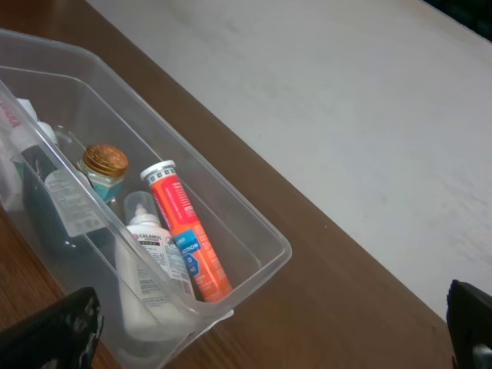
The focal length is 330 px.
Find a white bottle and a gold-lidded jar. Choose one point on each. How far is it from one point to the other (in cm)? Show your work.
White bottle: pixel (152, 235), depth ≈ 29.7 cm
Gold-lidded jar: pixel (104, 160), depth ≈ 31.6 cm
Difference across the image ≈ 8.6 cm
Depth difference = 31.6 − 29.7 = 1.9 cm
Total distance = √(difference across the image² + depth difference²) = √(8.6² + 1.9²) = 8.8 cm
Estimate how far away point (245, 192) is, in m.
0.54
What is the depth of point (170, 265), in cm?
28.0
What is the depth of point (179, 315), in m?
0.22
